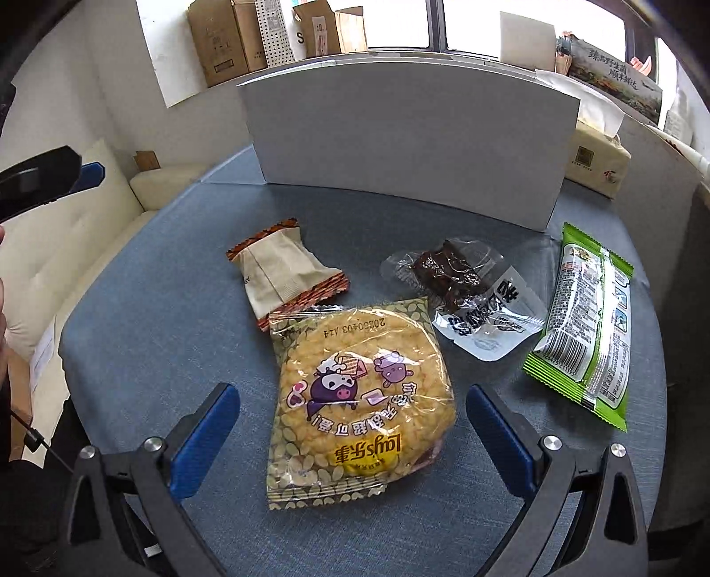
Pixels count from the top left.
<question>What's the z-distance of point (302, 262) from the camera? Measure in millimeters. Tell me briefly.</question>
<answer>The estimated depth of point (302, 262) from the camera is 164 millimeters.</answer>
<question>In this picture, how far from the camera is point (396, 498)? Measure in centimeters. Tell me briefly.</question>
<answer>The z-distance from the camera to point (396, 498) is 10 centimeters.</answer>
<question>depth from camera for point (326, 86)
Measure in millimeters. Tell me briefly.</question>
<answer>The camera is separated from point (326, 86) by 160 millimeters.</answer>
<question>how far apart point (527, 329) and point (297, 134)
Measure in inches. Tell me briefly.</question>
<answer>As the crow flies, point (527, 329) to point (297, 134) is 9 inches.</answer>
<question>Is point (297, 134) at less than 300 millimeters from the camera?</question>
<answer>Yes</answer>
